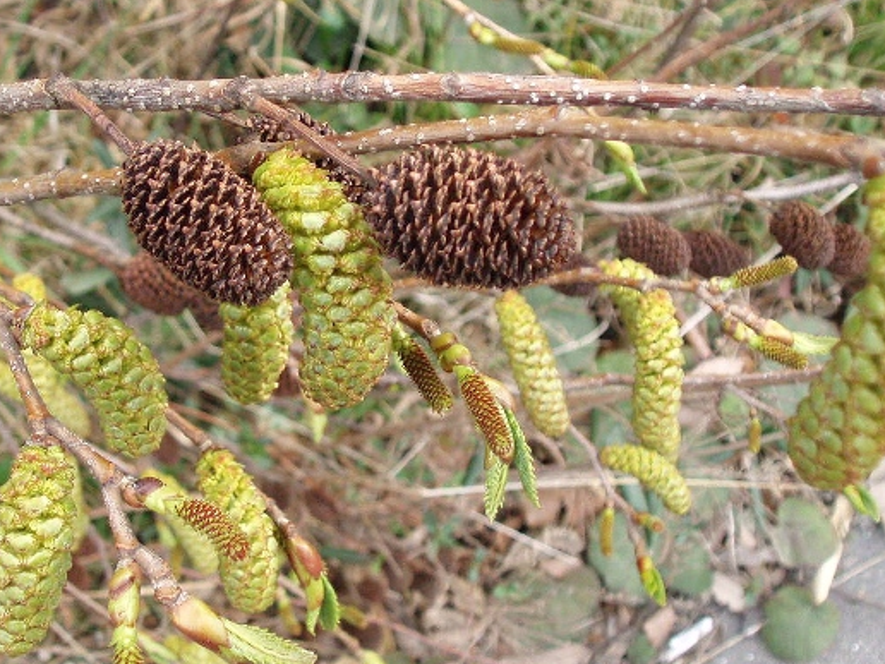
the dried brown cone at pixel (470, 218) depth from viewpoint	16.4 cm
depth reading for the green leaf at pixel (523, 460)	18.1 cm
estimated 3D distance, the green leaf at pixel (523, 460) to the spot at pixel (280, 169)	4.6 cm
